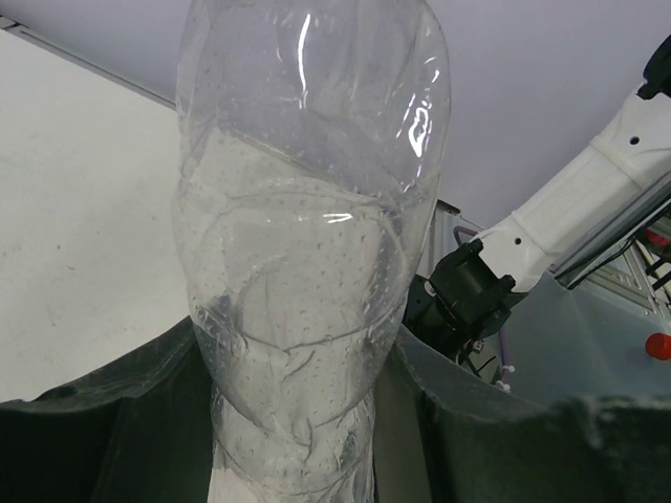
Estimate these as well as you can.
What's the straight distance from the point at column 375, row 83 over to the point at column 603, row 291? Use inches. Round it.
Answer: 35 inches.
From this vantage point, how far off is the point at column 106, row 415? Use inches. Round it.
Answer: 2 inches.
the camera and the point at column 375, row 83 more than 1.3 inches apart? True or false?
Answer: True.
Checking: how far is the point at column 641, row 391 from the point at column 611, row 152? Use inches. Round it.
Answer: 18 inches.
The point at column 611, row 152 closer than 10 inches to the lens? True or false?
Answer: False.
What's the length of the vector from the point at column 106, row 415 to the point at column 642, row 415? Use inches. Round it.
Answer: 2 inches.
